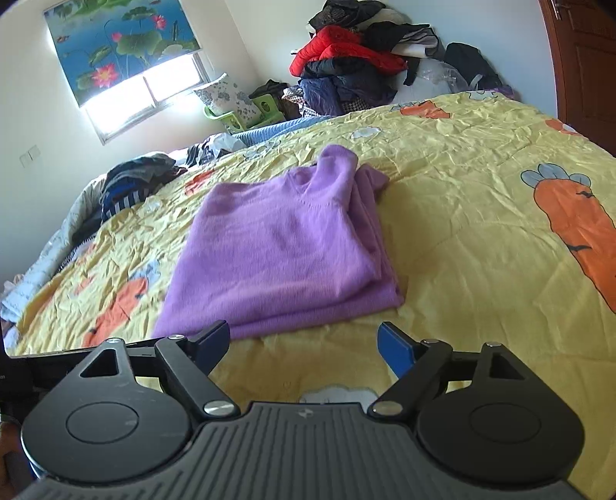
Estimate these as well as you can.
Determine whether pixel [68, 149] or pixel [320, 32] is closer to the camera. Reply in plain English.
Answer: Pixel [320, 32] is nearer the lens.
Which is nearer in depth, pixel [127, 179] or pixel [188, 139]? Reply in plain English.
Answer: The closer one is pixel [127, 179].
What is the true 3D distance from pixel [68, 149] to pixel [320, 32]? No need to be exact. Reply in plain English.
Answer: Around 6 feet, point to point.
is the camera less than 0.3 feet away from pixel [313, 264]
Answer: No.
Where along the depth axis is pixel [70, 207], counting from the camera? No need to be exact. Reply in plain English.
Answer: 5 feet or so.
depth of pixel [316, 17]
No need to be exact. Reply in plain English.
Answer: The depth is 4 feet.
